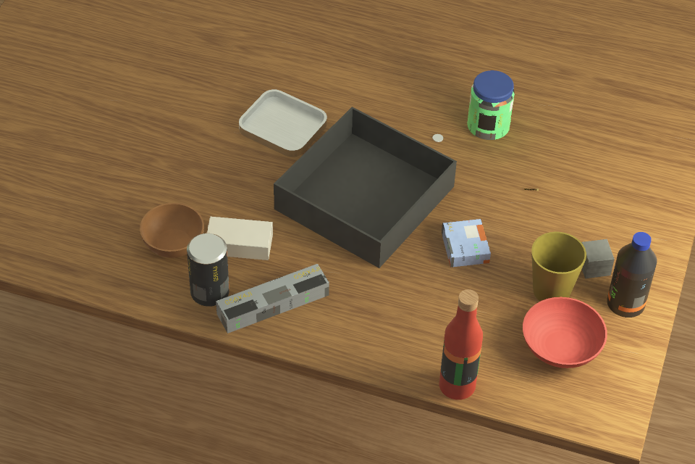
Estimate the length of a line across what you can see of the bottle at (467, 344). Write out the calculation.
True size ~ 5.8 cm
Edge pixels: (444, 342), (481, 346)
Size in the image = sqrt((481 - 444)**2 + (346 - 342)**2) = 37 px
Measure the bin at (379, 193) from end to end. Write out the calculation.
True size ~ 24.5 cm
Edge pixels: (306, 152), (424, 218)
Size in the image = sqrt((424 - 306)**2 + (218 - 152)**2) = 135 px
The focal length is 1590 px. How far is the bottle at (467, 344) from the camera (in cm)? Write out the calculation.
Depth = focal length * true size / size in the image = 1590 * 5.8 / 37 = 249.2 cm
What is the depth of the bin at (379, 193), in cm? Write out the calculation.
Depth = focal length * true size / size in the image = 1590 * 24.5 / 135 = 288.6 cm
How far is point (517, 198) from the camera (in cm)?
287.3
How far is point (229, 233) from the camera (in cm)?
275.8
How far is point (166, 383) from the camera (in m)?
3.614
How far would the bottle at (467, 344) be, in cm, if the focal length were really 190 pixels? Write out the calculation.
Depth = focal length * true size / size in the image = 190 * 5.8 / 37 = 29.8 cm
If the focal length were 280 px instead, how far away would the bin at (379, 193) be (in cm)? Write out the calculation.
Depth = focal length * true size / size in the image = 280 * 24.5 / 135 = 50.8 cm
